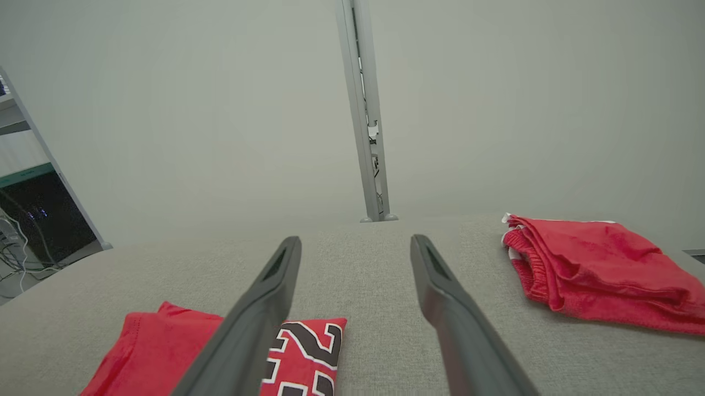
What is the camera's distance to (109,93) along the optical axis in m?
0.71

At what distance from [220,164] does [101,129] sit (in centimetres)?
36.7

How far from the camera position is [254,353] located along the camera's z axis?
0.06 m

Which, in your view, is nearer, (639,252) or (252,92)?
(639,252)

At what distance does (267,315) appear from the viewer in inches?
2.90

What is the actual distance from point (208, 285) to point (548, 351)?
15.57 inches

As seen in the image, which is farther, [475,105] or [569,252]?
[475,105]

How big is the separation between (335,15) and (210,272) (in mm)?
584

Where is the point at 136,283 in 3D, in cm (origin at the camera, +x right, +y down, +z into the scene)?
(-33.8, 9.9, 41.6)

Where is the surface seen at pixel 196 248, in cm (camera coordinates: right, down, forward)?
(-29.6, 5.4, 51.0)

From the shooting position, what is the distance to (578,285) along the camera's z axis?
234 millimetres

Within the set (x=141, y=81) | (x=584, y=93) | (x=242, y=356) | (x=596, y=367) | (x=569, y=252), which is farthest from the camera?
(x=141, y=81)

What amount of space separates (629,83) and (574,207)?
29.7 cm

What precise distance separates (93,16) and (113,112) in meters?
0.23

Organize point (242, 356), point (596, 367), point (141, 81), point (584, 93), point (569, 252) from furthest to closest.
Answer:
point (141, 81) > point (584, 93) > point (569, 252) > point (596, 367) > point (242, 356)

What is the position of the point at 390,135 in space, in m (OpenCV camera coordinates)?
(0.094, -0.217, 0.690)

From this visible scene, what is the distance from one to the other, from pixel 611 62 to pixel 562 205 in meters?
0.33

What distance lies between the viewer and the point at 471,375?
0.191 feet

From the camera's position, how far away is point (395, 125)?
67.9 centimetres

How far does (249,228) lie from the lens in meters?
0.85

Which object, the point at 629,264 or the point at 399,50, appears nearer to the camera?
the point at 629,264

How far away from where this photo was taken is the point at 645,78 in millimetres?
550

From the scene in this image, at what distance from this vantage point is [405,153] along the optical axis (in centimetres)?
70.5
